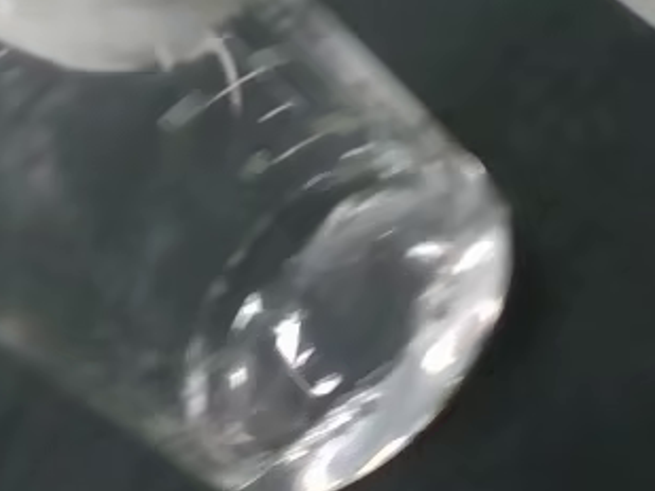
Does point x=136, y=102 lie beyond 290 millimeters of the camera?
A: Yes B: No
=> B
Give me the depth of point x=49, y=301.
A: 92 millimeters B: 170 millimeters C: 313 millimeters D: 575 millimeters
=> B
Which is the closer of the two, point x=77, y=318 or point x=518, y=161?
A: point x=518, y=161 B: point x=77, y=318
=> B
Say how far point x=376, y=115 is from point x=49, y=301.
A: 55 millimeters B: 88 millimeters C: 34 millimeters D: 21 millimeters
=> A
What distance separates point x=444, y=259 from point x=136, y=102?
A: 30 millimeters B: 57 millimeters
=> B
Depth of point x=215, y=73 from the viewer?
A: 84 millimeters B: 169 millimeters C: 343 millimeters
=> B
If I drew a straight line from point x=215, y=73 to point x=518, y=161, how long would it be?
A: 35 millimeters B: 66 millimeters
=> B
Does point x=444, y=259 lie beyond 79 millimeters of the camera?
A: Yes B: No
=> A
